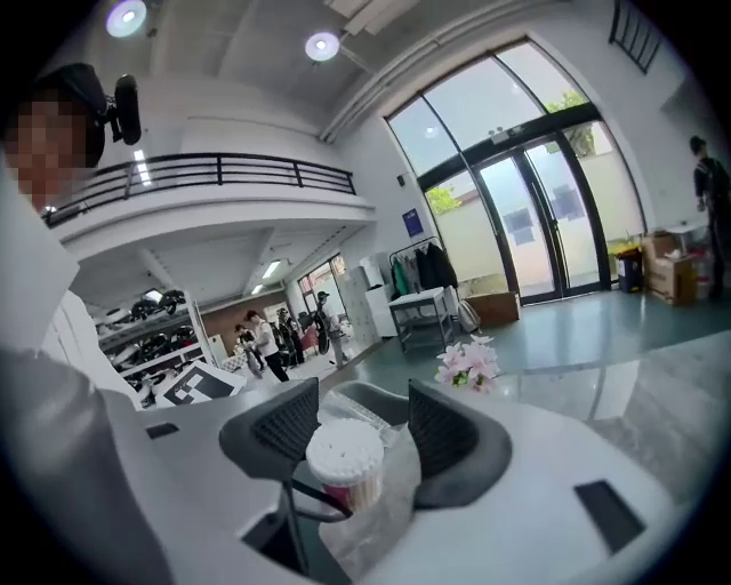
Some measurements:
What depth does the camera see point (393, 279) at? [metres]
=> Approximately 3.10 metres.
From the camera, how far is point (290, 304)? [metres]
=> I'd estimate 5.56 metres.
If you stretched a string from point (263, 171) straight to point (430, 144), how long would it be? [metres]
=> Around 2.82 metres.
